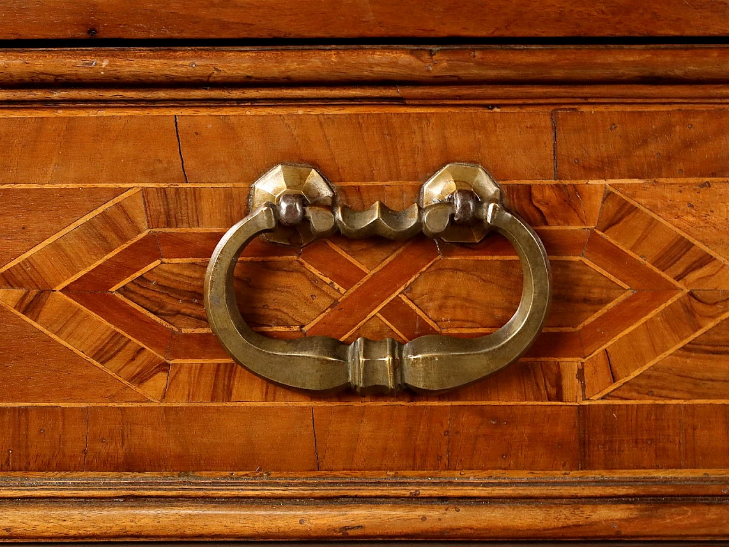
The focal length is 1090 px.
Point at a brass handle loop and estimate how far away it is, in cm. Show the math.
Location: (376, 360)
Endpoints: (204, 286), (550, 281)
Size in the image = √((550 - 204)² + (286 - 281)²) = 346 px
True size ≈ 11.0 cm
Depth = focal length × true size / size in the image = 1090 × 11.0 / 346 = 34.7 cm
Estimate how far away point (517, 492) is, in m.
0.362
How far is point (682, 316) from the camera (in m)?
0.362
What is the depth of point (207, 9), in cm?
34.6
